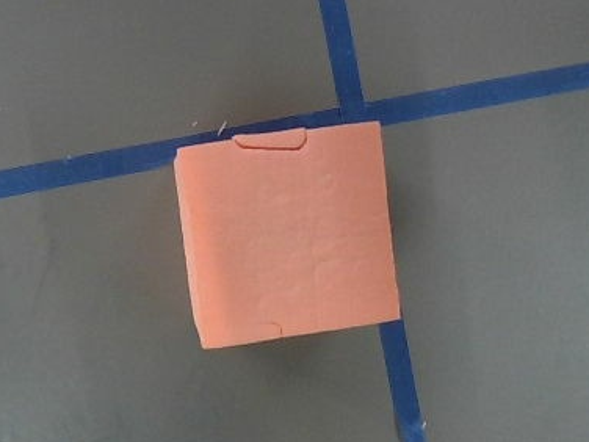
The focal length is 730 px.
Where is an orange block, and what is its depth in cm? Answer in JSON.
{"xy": [282, 207], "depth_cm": 21.2}
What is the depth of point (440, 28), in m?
0.272
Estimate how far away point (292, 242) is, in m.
0.213
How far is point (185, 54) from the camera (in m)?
0.264
